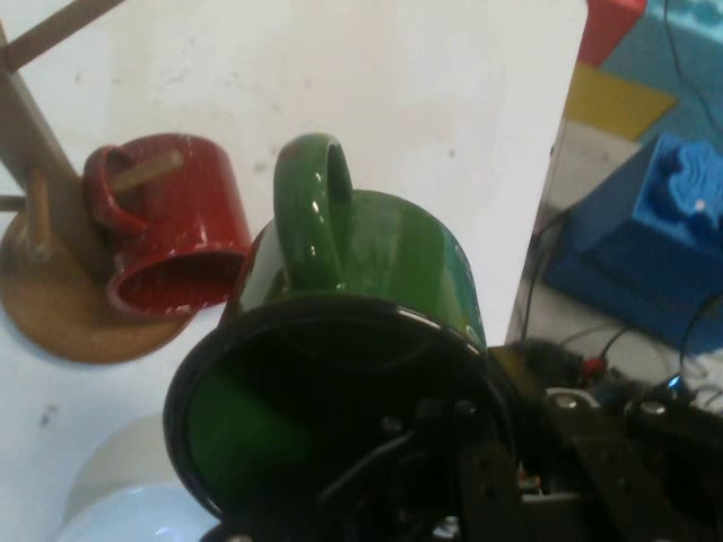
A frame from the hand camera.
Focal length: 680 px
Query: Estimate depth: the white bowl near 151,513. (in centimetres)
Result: 41.4
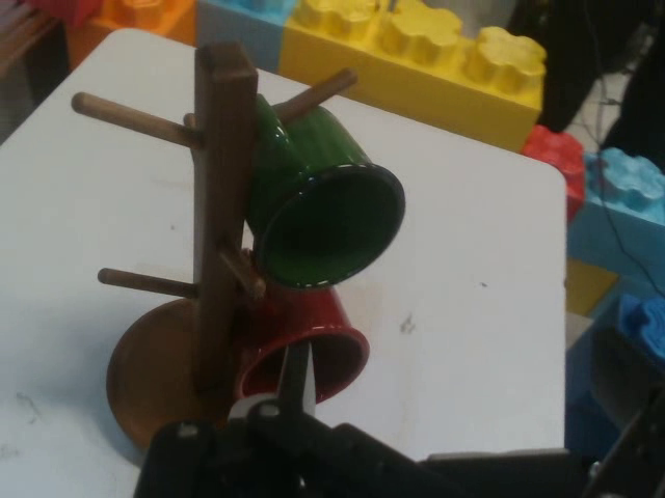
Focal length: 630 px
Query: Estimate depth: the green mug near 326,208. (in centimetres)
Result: 38.4
